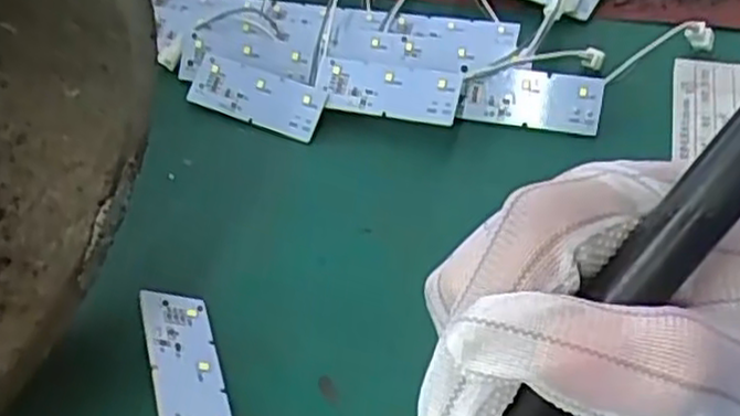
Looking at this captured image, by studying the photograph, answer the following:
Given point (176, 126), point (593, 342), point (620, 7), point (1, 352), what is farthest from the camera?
point (620, 7)

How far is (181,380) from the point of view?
259 mm

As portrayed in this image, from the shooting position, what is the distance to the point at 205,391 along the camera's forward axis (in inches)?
10.23

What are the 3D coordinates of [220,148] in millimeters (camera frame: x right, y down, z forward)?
(-67, -27, 360)

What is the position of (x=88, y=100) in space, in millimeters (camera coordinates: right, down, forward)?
(-91, -35, 262)

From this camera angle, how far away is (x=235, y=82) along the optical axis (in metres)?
0.368

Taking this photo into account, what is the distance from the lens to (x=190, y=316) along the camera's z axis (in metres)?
0.285

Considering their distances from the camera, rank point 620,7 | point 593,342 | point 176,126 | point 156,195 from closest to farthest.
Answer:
point 593,342 < point 156,195 < point 176,126 < point 620,7

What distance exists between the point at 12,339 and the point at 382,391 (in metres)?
0.126

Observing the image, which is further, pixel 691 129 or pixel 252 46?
pixel 252 46

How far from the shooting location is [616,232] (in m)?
0.164

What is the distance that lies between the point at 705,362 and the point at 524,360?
3.2cm

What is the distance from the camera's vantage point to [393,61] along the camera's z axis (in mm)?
363

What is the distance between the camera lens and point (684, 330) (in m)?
0.150

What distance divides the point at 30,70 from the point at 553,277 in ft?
0.593

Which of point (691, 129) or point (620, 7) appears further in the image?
point (620, 7)

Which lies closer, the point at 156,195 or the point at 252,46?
the point at 156,195

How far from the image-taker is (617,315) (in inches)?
6.07

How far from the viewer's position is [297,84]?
1.189 feet

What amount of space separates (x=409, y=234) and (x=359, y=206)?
26 mm

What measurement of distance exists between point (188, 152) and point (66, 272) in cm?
9.4

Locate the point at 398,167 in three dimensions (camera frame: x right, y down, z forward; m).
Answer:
(0.012, -0.017, 0.341)
